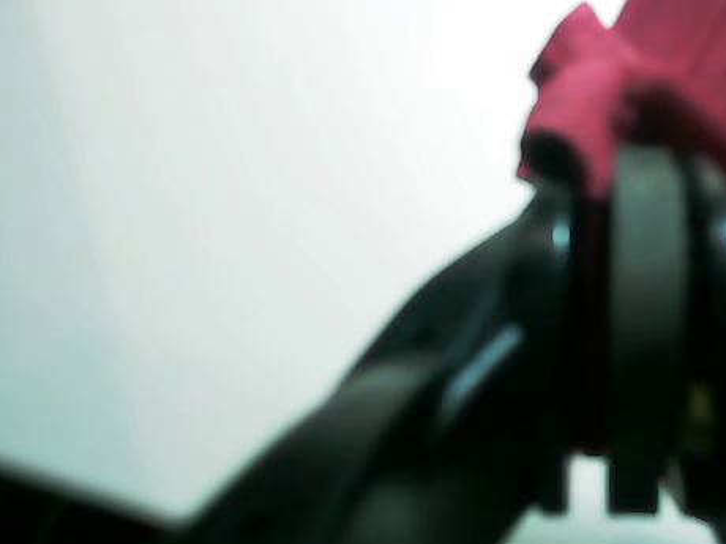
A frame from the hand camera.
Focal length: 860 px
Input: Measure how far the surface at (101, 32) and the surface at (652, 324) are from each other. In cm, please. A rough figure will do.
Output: Roughly 19 cm.
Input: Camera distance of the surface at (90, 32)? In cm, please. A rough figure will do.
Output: Roughly 24 cm.
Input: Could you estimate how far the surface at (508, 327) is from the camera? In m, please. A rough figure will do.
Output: Roughly 0.09 m from the viewpoint.
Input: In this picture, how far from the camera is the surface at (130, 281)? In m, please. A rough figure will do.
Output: About 0.22 m from the camera.
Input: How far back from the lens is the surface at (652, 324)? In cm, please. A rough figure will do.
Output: About 9 cm.
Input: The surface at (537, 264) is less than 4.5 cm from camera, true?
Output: No.
